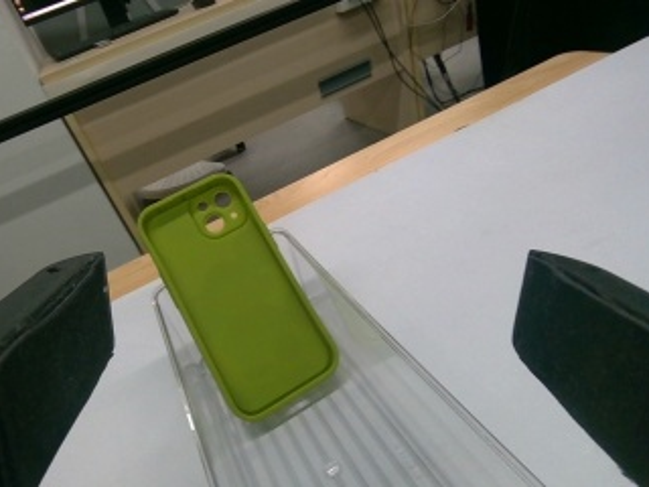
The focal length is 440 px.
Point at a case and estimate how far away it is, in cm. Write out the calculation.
Location: (240, 305)
Edge pixels: (182, 189), (295, 400)
Size in the image = sqrt((295 - 182)^2 + (400 - 189)^2) = 239 px
Actual size: about 15.5 cm
Distance = focal length * actual size / size in the image = 440 * 15.5 / 239 = 28.5 cm
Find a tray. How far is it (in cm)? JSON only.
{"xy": [402, 406], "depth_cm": 25.2}
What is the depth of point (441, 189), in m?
0.413
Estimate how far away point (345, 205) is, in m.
0.437
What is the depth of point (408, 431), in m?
0.239
